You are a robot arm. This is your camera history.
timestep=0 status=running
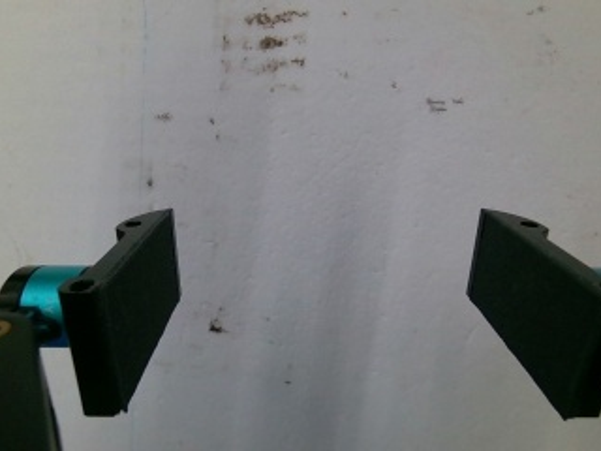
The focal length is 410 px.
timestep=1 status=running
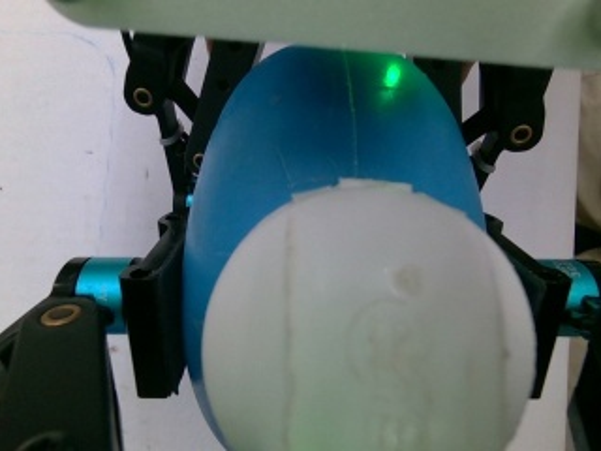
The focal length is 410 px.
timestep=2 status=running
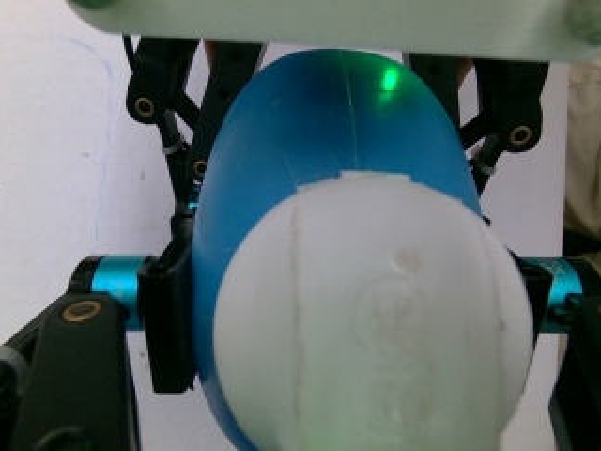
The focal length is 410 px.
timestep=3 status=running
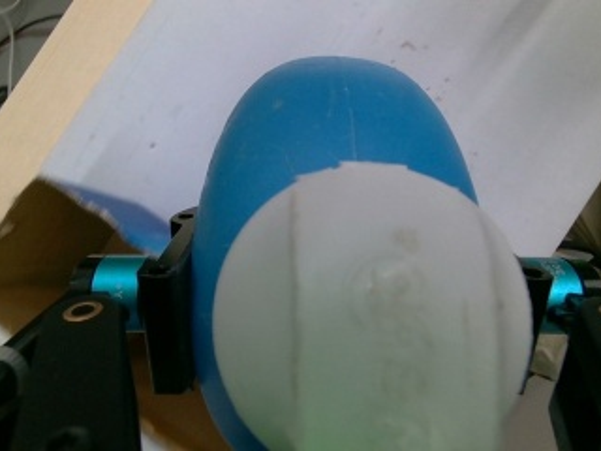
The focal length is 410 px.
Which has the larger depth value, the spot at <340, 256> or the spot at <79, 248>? The spot at <79, 248>
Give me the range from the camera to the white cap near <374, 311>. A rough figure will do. 6 centimetres
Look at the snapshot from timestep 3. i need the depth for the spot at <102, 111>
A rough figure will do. 44 centimetres
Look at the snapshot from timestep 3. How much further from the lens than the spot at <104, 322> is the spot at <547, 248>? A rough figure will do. 35 centimetres
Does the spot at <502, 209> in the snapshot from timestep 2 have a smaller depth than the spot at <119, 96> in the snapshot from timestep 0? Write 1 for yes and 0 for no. 0
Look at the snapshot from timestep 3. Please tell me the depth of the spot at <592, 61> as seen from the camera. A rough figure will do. 43 centimetres
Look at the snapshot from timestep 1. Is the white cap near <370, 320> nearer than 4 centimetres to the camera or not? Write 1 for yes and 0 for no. 0
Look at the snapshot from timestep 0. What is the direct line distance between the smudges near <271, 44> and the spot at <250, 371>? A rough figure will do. 15 centimetres
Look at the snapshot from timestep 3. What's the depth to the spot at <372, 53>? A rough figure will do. 43 centimetres
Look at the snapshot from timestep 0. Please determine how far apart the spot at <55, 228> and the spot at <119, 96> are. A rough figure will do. 7 centimetres
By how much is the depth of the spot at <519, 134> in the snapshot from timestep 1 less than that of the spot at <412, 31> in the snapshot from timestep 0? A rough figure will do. 6 centimetres
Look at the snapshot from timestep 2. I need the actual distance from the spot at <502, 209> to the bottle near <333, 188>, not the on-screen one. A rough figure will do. 24 centimetres
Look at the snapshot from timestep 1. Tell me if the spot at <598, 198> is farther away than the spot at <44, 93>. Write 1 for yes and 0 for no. 1
